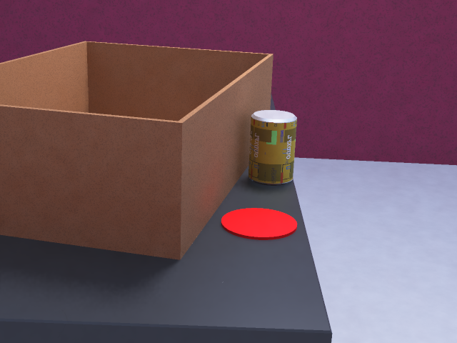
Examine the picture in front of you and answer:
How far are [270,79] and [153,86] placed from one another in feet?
0.813

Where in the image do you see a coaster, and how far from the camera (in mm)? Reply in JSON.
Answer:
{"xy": [258, 224], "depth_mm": 909}

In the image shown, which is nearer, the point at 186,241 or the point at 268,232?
the point at 186,241

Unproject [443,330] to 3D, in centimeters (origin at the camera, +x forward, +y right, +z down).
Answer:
(212.8, 68.7, 50.9)

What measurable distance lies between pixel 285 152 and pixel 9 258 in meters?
0.461

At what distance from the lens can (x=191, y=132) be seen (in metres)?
0.793

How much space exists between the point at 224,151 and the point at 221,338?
36.8 centimetres

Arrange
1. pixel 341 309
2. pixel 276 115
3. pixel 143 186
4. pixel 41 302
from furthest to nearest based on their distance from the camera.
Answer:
pixel 341 309 > pixel 276 115 > pixel 143 186 > pixel 41 302

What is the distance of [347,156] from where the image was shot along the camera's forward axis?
12.759 ft

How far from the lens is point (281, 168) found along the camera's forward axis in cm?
106.5

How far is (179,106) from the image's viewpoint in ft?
4.518

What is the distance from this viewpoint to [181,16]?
12.099 ft

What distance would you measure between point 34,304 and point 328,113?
325.5 centimetres

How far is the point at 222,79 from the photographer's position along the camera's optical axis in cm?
133.9

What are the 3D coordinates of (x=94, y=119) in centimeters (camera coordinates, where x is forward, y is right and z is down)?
(77.5, -15.6, -6.0)

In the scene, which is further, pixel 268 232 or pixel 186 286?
pixel 268 232

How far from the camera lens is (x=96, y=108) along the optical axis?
4.669 ft

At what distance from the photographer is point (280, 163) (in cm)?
106.1
